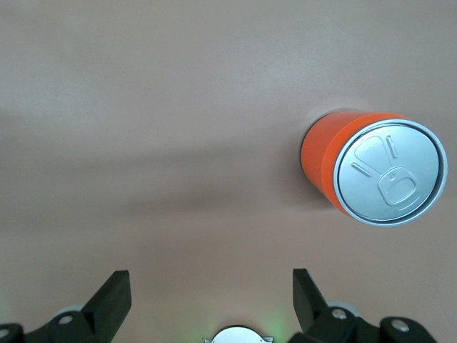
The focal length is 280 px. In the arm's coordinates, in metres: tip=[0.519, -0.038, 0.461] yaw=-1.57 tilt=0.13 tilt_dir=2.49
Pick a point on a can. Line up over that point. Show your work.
Can: at (378, 164)
Where the gripper would land: (239, 154)
Error right in the image ~ 0.210 m
Error up in the image ~ 0.016 m (measured parallel to the ground, though from here the point appears below the landing spot)
Image right, in the arm's axes = (cos(yaw), sin(yaw)) = (cos(-1.57), sin(-1.57)) = (0.001, -1.000)
Image up, in the arm's axes = (-sin(yaw), cos(yaw)) = (1.000, 0.001)
Move = error right * image right + error up * image up = 0.210 * (0.001, -1.000) + 0.016 * (1.000, 0.001) = (0.016, -0.210) m
Target = tip + move = (0.519, -0.038) + (0.016, -0.210) = (0.535, -0.248) m
Distance to move = sqrt(0.016**2 + (-0.210)**2) = 0.211 m
Lined up to begin with (within 0.02 m)? 0.211 >= 0.02, so no
